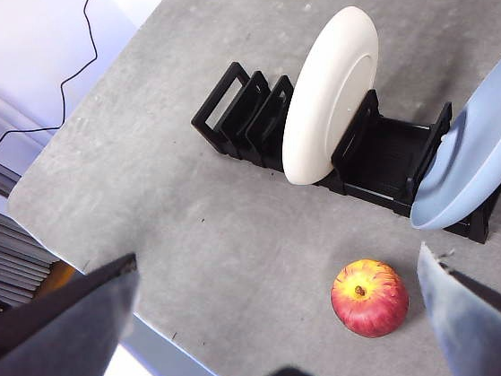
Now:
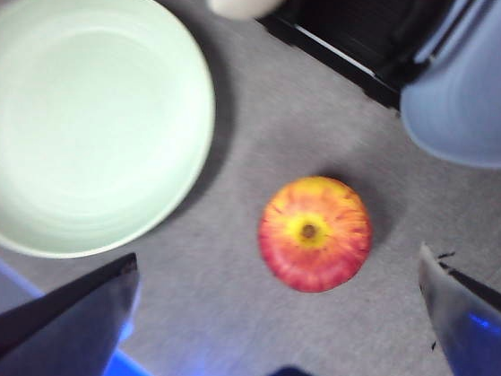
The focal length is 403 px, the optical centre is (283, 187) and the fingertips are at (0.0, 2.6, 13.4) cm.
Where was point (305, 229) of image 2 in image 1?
[356, 289]
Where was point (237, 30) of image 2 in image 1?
[313, 194]
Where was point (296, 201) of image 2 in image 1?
[348, 273]
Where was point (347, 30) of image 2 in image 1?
[376, 179]
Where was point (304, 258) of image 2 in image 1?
[358, 306]
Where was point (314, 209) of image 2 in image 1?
[359, 275]
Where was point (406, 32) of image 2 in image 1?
[413, 173]
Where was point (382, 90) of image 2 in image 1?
[402, 207]
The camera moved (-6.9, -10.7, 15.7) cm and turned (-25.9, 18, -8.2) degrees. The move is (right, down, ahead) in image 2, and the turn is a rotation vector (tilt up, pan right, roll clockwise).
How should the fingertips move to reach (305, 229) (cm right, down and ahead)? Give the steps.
Same point in image 1: (356, 289)
Lens distortion: small
With the camera's turn undone = (356, 289) rotated by (25.9, -18, 8.2) degrees = (225, 103)
Parallax in y = 103 - 229 = -126 px
Pixels from centre = 103 - 187 = -84 px
Depth = (focal length × move down - pixels from centre × move ahead) / parallax = (403 × (-10.7) - (-84) × 15.7) / (-126) = (-4312.1 - (-1318.8)) / (-126) = -2993.3 / (-126) = 23.8 cm
Right of the camera = (x - centre x) × depth / focal length = (305 - 283) × 23.8 / 403 = 1.3 cm
Down from the camera = (y - centre y) × depth / focal length = (229 - 187) × 23.8 / 403 = 2.5 cm
From the fingertips = (right, down, depth) - fingertips = (1.3, 2.5, 23.8) - (0.0, 2.6, 13.4) = (1.3, -0.1, 10.4) cm
If I closed now, would that point be between the fingertips? no
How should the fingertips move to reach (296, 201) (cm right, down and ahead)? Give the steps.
Same point in image 1: (348, 273)
Lens distortion: small
With the camera's turn undone = (348, 273) rotated by (25.9, -18, 8.2) degrees = (219, 86)
Parallax in y = 86 - 201 = -115 px
Pixels from centre = 86 - 187 = -101 px
Depth = (focal length × move down - pixels from centre × move ahead) / parallax = (403 × (-10.7) - (-101) × 15.7) / (-115) = (-4312.1 - (-1585.7)) / (-115) = -2726.4 / (-115) = 23.7 cm
Right of the camera = (x - centre x) × depth / focal length = (296 - 283) × 23.7 / 403 = 0.8 cm
Down from the camera = (y - centre y) × depth / focal length = (201 - 187) × 23.7 / 403 = 0.8 cm
From the fingertips = (right, down, depth) - fingertips = (0.8, 0.8, 23.7) - (0.0, 2.6, 13.4) = (0.8, -1.8, 10.3) cm
If I closed now, would that point be between the fingertips? no
